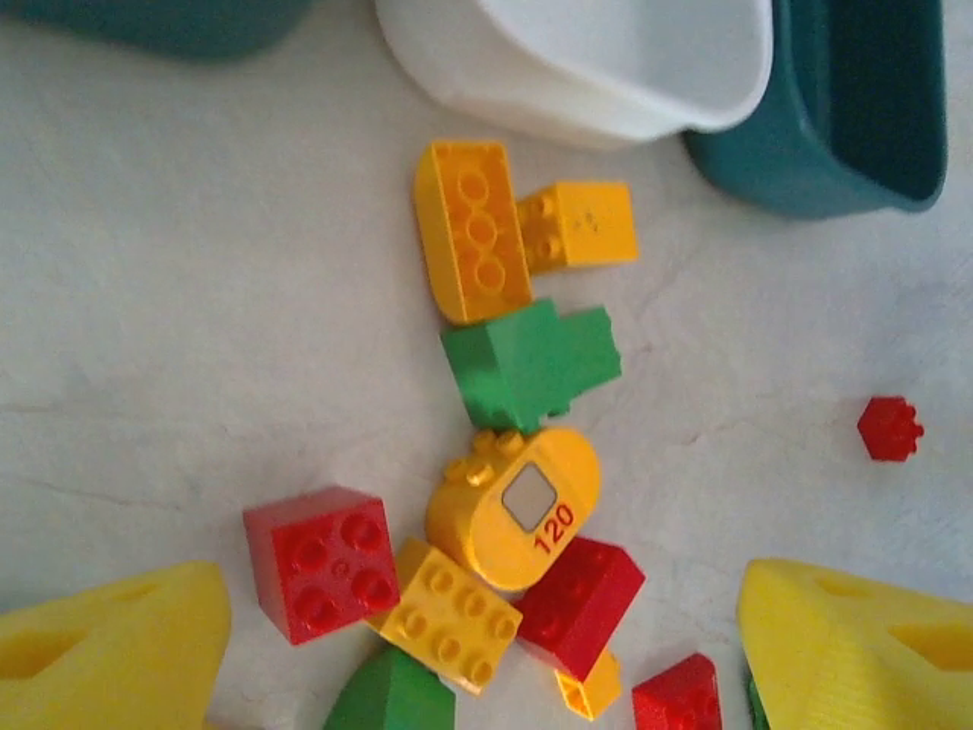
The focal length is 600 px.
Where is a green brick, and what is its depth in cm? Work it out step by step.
Pixel: (532, 362)
Edges: (520, 310), (552, 417)
Apparent span = sqrt((552 - 520)**2 + (417 - 310)**2) = 112 px
Physical span ~ 4.0 cm
Depth = focal length * physical span / apparent span = 600 * 4.0 / 112 = 21.4 cm
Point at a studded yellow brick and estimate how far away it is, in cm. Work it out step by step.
Pixel: (449, 616)
Edges: (417, 658), (472, 576)
Apparent span = sqrt((472 - 417)**2 + (658 - 576)**2) = 99 px
Physical span ~ 3.1 cm
Depth = focal length * physical span / apparent span = 600 * 3.1 / 99 = 18.8 cm
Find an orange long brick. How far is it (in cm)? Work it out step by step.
Pixel: (475, 228)
Edges: (420, 238), (519, 220)
Apparent span = sqrt((519 - 420)**2 + (238 - 220)**2) = 101 px
Physical span ~ 3.7 cm
Depth = focal length * physical span / apparent span = 600 * 3.7 / 101 = 22.0 cm
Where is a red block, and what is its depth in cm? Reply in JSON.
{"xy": [323, 560], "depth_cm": 15.7}
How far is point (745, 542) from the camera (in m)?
0.318
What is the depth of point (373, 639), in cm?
20.5
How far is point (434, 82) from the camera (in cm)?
21.7
